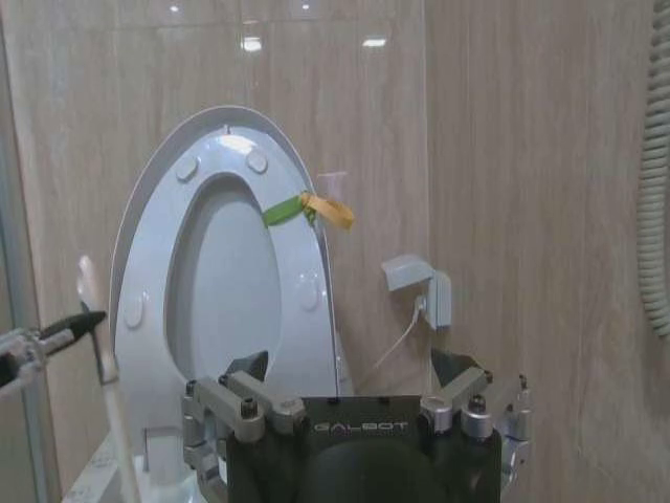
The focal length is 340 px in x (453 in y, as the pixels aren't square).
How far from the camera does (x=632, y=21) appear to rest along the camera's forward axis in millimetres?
334

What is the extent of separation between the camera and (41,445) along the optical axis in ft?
2.914

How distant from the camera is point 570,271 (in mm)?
428

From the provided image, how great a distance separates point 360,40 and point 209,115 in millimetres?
446

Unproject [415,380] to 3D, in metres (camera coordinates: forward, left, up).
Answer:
(0.967, -0.221, -0.263)

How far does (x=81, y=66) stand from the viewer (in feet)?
2.735

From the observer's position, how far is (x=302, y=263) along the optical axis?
22.97 inches

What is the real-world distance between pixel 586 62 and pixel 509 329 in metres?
0.320

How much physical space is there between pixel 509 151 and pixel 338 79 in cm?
49.3

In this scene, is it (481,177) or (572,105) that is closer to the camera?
(572,105)

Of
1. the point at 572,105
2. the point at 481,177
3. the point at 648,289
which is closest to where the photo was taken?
the point at 648,289

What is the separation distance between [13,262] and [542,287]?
1165 millimetres

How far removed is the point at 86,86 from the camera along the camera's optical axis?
0.840 meters

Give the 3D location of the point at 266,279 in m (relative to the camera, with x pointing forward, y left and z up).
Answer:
(0.629, 0.133, -0.029)

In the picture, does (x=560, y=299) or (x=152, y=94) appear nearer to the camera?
(x=560, y=299)

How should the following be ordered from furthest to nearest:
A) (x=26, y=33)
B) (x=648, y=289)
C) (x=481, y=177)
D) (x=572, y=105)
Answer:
(x=26, y=33) → (x=481, y=177) → (x=572, y=105) → (x=648, y=289)

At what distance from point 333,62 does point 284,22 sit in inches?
5.67

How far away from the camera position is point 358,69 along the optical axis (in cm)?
89.0

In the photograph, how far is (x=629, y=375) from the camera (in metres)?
0.352

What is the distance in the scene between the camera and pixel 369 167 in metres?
0.922

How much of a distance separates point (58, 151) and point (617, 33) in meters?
1.121

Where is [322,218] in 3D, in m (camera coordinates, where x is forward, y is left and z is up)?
(0.601, 0.026, 0.053)

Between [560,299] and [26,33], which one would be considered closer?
[560,299]
